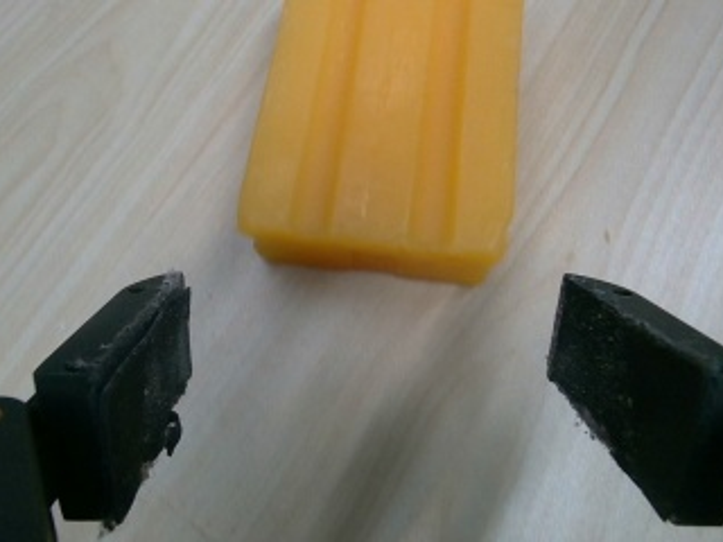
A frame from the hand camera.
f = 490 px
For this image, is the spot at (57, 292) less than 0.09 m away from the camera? No
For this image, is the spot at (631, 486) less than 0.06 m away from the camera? No
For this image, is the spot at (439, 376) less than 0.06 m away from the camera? No
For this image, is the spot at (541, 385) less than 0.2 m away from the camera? Yes
